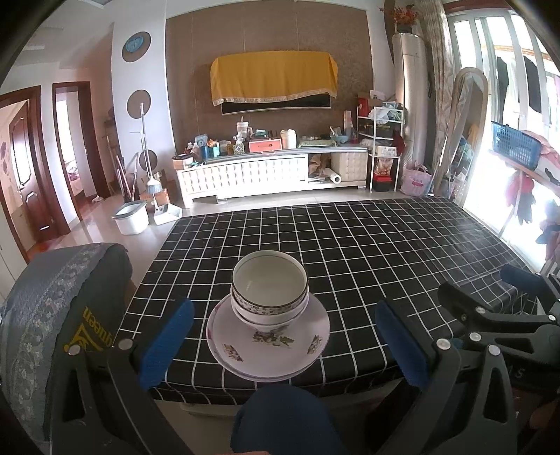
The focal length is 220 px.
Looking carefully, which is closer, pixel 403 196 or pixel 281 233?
pixel 281 233

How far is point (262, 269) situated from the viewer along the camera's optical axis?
0.312 meters

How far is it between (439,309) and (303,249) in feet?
1.176

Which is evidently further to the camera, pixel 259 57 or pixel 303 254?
pixel 259 57

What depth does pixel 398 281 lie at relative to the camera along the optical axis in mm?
418

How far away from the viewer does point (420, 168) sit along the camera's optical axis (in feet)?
5.828

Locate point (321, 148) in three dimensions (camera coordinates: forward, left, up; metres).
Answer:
(1.756, -0.335, 0.749)

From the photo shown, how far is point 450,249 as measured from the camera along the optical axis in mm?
485

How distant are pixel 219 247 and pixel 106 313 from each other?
0.483 m

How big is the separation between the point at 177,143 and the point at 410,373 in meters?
2.361

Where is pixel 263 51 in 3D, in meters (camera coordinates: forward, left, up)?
(1.460, 0.183, 1.717)

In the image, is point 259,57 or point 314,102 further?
point 314,102

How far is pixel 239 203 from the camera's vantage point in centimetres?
185.5

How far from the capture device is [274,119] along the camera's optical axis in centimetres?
186.7

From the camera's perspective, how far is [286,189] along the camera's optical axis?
192.1 centimetres

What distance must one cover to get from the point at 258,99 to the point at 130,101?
1.380m

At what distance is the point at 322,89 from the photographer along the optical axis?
1.683 meters
